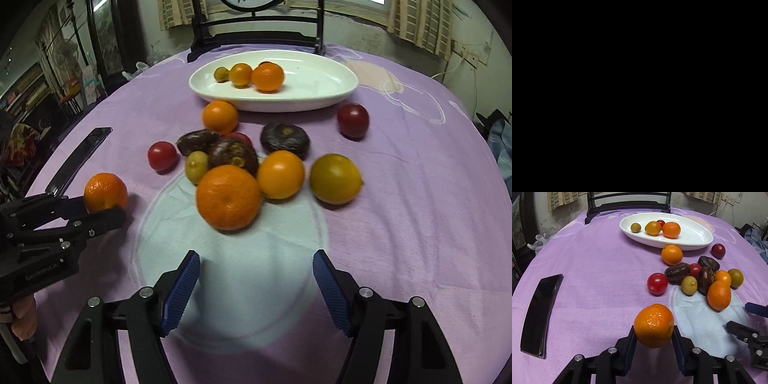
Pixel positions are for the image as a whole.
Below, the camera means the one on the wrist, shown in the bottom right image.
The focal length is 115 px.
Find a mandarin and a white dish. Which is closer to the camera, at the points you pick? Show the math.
Mandarin: at (654, 325), depth ≈ 9.3 cm
White dish: at (693, 237), depth ≈ 28.0 cm
Depths: 9.3 < 28.0
Closer: mandarin
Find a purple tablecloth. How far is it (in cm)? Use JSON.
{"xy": [590, 289], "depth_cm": 16.0}
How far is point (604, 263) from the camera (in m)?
0.193
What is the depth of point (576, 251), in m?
0.209
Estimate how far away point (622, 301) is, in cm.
15.5
